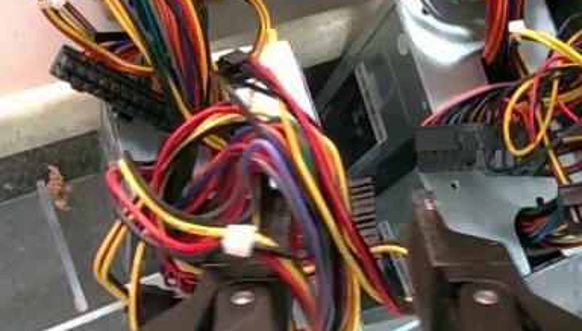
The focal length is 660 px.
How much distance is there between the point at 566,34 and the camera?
33.1 cm

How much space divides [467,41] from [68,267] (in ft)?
0.840

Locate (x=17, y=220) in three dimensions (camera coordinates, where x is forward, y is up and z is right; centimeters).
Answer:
(38.6, -3.2, -15.9)

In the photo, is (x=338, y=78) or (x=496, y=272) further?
(x=338, y=78)

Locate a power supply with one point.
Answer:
[269, 161]

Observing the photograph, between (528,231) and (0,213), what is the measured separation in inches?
11.38

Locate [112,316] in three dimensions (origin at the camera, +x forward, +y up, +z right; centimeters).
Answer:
(39.1, -9.0, -10.6)

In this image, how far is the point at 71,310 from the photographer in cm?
38.6

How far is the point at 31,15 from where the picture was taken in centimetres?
47.5

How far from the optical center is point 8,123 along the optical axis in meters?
0.326

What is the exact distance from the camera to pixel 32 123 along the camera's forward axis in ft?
1.085

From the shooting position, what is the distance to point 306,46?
0.369 m

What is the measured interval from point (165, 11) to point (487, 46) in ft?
0.506

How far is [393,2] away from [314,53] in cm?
6.7

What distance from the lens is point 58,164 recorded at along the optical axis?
388mm

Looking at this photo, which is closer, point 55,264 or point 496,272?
point 496,272

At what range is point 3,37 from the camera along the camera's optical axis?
47.0cm
